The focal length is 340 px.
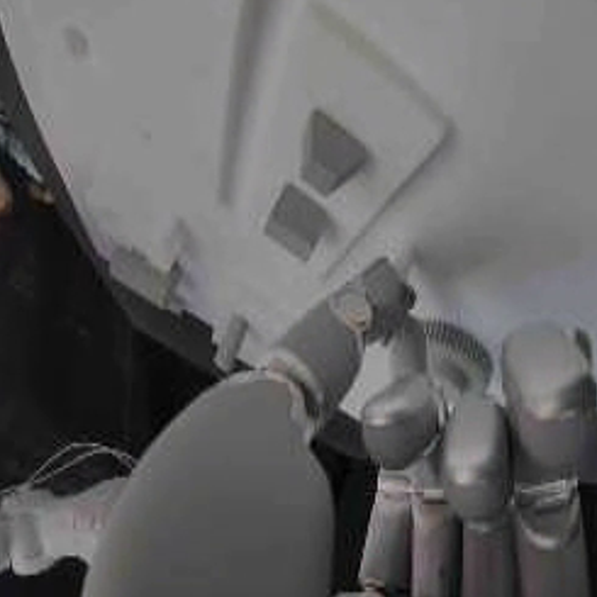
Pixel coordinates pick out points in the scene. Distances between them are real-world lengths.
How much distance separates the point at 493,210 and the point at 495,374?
0.321ft

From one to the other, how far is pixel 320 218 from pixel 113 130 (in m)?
0.126

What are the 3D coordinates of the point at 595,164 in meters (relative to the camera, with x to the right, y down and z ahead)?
(0.085, -0.039, 0.072)

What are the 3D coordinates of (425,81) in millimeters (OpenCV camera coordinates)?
(35, -54, 89)

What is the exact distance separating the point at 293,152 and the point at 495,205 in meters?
0.075

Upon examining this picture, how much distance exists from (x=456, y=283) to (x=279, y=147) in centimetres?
9.2

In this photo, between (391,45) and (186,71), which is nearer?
(391,45)

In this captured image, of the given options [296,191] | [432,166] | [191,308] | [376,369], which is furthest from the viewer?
[191,308]

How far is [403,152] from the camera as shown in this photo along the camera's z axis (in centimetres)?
10.2

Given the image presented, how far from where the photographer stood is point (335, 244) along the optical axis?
0.157 m

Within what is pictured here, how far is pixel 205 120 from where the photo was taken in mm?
136

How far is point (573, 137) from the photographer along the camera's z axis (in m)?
0.072

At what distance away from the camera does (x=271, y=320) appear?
279mm

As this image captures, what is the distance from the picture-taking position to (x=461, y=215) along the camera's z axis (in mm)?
116

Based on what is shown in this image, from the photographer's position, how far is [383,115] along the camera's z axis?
0.096m

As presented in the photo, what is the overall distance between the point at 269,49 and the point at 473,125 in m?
0.070

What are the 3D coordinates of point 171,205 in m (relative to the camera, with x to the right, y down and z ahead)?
(-0.083, -0.051, 0.213)

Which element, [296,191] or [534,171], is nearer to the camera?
[534,171]

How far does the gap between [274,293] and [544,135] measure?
0.188 meters

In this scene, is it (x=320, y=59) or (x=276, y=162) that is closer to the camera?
(x=320, y=59)

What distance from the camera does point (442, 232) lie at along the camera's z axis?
127 millimetres

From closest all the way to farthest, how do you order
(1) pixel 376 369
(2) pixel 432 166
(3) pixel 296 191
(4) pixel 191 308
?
(2) pixel 432 166
(3) pixel 296 191
(1) pixel 376 369
(4) pixel 191 308

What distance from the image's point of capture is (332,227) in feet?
0.485
